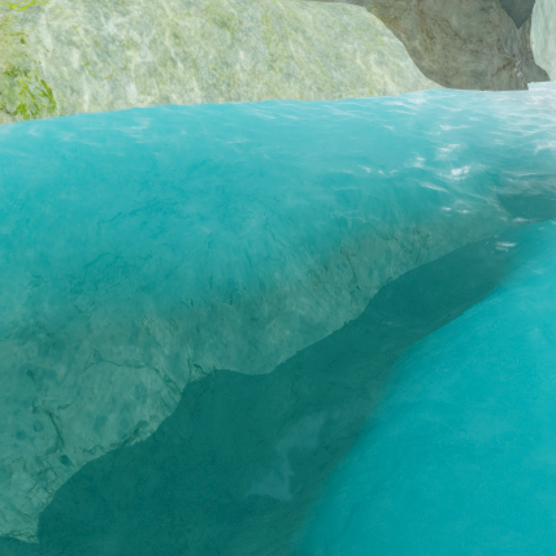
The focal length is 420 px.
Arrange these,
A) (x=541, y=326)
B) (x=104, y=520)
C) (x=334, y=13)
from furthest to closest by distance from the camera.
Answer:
(x=334, y=13) → (x=104, y=520) → (x=541, y=326)

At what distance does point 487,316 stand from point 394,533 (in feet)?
18.1

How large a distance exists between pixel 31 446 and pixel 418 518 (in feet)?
32.5

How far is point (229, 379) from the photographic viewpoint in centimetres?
1406

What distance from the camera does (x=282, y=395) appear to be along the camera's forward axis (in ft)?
44.7

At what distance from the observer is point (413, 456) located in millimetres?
7171

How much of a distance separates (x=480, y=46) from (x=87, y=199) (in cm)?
2295

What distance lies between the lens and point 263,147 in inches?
652

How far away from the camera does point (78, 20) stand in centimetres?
1509

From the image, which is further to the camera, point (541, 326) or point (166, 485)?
point (166, 485)

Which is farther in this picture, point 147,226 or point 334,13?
point 334,13

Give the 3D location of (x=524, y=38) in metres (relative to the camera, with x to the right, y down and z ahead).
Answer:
(16.12, -15.69, 24.73)

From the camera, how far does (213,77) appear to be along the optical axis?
1681 centimetres

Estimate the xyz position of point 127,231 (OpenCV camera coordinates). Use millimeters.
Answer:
(-4603, -1489, 13536)

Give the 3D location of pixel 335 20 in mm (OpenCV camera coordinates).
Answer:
(3029, -13310, 20471)

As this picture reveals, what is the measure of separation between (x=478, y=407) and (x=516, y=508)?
6.41ft

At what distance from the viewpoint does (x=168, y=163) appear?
15368 mm

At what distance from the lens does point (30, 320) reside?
12644mm

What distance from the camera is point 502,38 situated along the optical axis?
23.5 metres

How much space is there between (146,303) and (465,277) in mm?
12445

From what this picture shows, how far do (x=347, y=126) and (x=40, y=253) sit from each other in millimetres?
12699

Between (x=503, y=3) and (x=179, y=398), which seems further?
(x=503, y=3)

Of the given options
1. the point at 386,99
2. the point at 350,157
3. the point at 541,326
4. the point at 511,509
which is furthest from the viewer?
the point at 386,99
